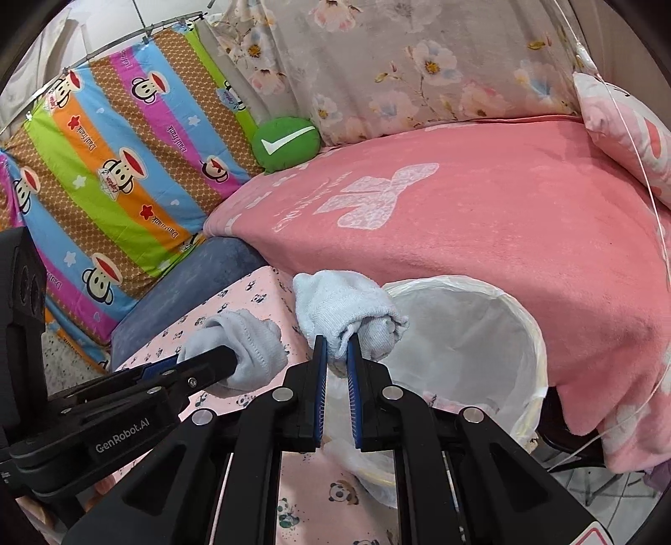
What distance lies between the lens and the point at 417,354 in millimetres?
392

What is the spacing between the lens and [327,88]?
0.870 m

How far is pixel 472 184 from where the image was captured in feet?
1.291

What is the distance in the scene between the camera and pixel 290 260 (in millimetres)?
627

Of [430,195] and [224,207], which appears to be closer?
[430,195]

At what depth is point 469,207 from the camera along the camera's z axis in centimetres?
35.1

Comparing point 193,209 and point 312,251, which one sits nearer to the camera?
point 312,251

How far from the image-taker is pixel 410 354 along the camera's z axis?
390 mm

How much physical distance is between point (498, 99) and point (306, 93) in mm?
812

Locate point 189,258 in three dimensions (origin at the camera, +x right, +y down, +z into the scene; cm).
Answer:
(-65.0, -10.5, 101.6)

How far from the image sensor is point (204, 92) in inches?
34.66

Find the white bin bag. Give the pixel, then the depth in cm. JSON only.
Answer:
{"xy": [482, 336], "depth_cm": 30.3}

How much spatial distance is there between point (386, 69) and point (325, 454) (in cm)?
103.6

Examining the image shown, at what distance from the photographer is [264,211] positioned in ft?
2.479

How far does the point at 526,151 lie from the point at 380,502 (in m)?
0.651

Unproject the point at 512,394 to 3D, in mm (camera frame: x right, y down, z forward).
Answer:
(189, 120, 216)

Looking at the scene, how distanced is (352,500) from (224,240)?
0.950m

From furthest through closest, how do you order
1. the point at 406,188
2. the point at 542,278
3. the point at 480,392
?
the point at 406,188 → the point at 480,392 → the point at 542,278
